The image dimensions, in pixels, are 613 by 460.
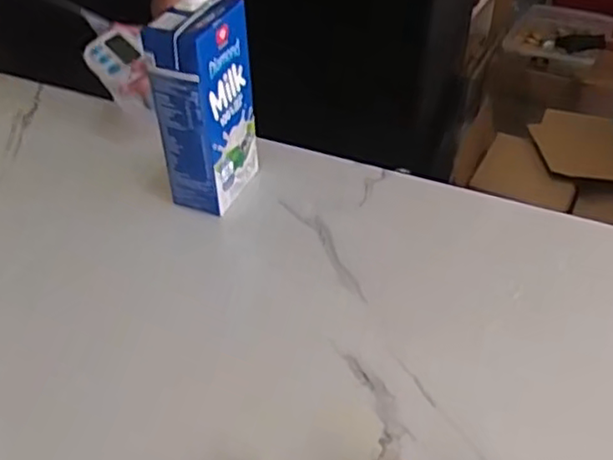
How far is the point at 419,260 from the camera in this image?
24.73 inches

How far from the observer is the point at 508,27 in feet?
6.918

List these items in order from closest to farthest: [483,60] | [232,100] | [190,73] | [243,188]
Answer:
[190,73] → [232,100] → [243,188] → [483,60]

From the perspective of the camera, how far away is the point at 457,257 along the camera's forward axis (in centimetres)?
63.0

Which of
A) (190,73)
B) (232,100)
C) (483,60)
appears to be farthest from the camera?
(483,60)

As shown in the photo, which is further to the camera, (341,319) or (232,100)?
(232,100)

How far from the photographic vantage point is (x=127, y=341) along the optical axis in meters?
0.704

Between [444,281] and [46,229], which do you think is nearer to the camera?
[444,281]

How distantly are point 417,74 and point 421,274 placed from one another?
897mm

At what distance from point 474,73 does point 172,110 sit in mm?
1587

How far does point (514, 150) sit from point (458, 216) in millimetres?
1171

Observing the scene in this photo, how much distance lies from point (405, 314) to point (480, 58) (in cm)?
161.4

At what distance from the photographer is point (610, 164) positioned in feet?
5.811

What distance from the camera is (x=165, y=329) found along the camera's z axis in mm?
718

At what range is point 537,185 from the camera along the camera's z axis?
5.618ft

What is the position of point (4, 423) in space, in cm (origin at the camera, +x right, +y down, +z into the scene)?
(-29.1, 18.7, 63.7)

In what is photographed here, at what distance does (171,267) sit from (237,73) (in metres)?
0.219

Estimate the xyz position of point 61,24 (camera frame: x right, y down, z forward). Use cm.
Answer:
(-32.2, -27.0, 88.6)

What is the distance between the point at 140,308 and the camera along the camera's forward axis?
2.323 feet

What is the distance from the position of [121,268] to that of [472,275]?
1.168ft

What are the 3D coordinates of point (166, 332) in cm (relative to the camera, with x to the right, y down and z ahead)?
(-15.1, 11.1, 71.9)

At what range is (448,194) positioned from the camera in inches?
27.22

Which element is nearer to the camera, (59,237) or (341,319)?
(341,319)
